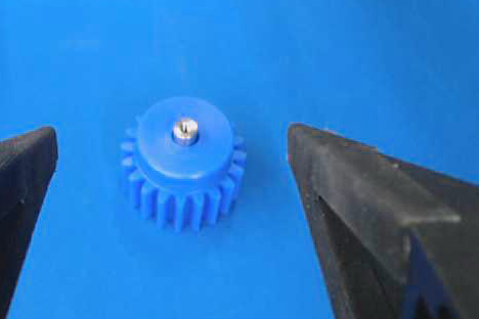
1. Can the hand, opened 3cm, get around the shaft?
Yes.
